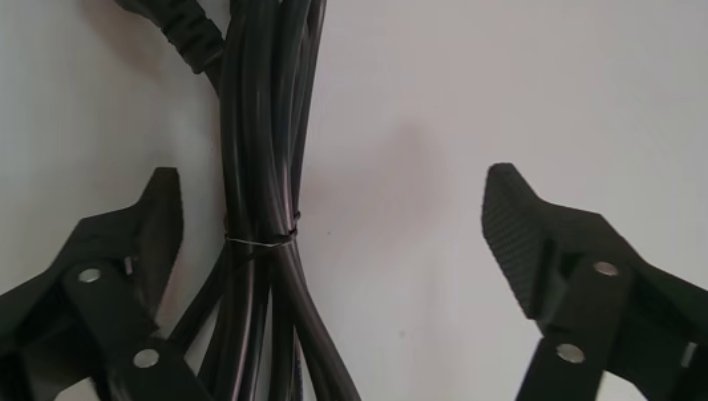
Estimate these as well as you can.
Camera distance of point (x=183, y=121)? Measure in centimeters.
19.3
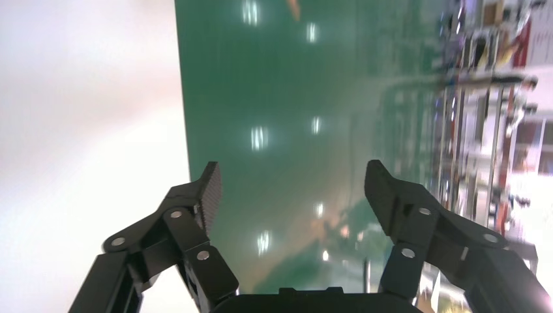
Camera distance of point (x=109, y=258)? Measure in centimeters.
8.6
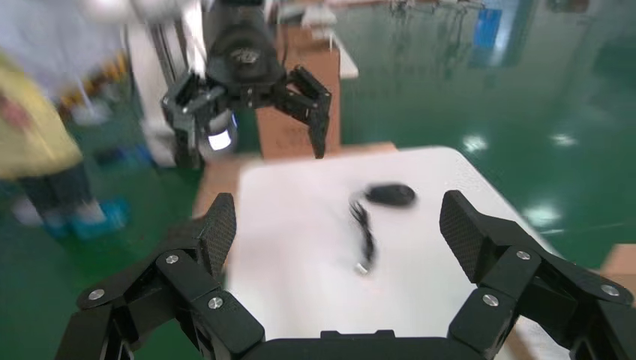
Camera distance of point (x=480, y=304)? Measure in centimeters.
7.9
